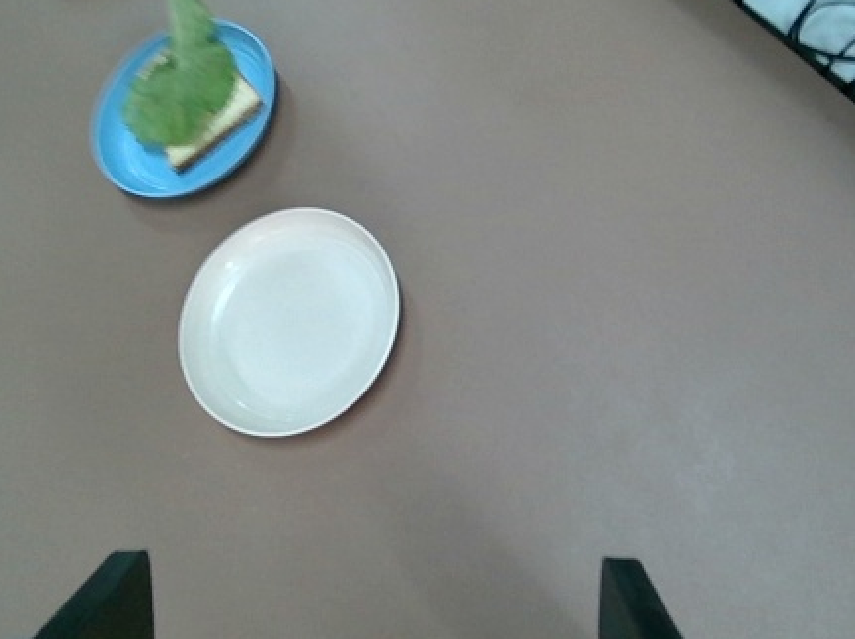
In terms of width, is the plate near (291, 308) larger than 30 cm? no
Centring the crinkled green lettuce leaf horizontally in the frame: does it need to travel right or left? right
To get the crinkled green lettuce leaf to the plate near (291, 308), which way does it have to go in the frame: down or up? down
